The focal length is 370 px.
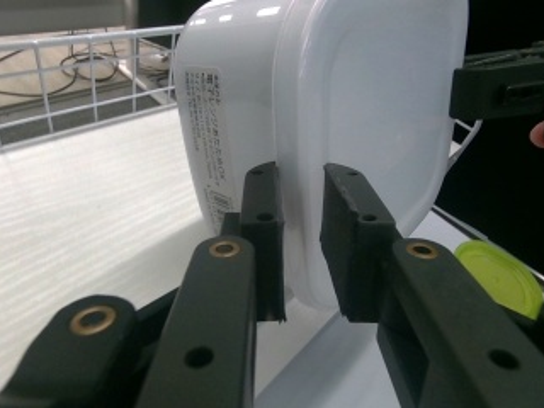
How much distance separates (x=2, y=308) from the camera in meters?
0.323

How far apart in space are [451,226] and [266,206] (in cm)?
54.6

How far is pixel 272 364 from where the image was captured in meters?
0.329

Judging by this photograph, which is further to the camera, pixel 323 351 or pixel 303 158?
pixel 323 351

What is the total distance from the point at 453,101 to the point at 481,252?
337 millimetres

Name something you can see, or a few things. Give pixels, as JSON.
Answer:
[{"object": "container", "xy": [359, 102]}]

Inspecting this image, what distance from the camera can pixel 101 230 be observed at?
1.327 ft

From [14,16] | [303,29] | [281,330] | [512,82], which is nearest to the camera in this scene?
[303,29]

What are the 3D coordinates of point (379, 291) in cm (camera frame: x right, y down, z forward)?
(2.4, 1.9, 8.1)

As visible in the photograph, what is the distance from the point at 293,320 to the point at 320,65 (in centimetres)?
30.1

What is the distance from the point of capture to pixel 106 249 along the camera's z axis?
1.277 ft

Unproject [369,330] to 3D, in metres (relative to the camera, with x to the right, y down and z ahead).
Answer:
(0.106, 0.137, 0.396)

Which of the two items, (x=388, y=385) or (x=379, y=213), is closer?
(x=379, y=213)

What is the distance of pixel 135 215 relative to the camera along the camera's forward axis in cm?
43.1

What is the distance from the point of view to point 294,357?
0.354m

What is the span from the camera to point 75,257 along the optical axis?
0.374 meters

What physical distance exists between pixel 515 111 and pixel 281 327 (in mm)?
270

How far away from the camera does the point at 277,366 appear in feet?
1.080
